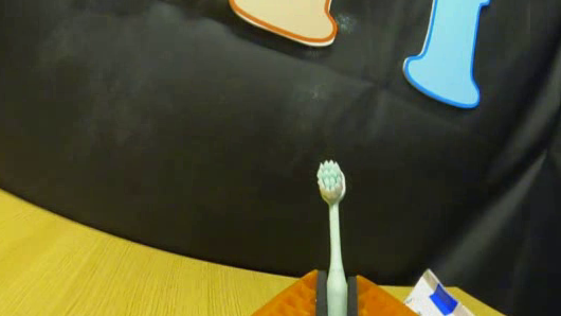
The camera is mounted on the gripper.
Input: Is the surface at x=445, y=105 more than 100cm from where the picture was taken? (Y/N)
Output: N.
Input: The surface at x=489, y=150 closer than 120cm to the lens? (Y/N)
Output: Y.
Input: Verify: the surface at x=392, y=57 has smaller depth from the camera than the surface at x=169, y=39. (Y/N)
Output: N.
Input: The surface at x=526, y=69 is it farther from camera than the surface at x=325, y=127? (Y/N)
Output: Y.
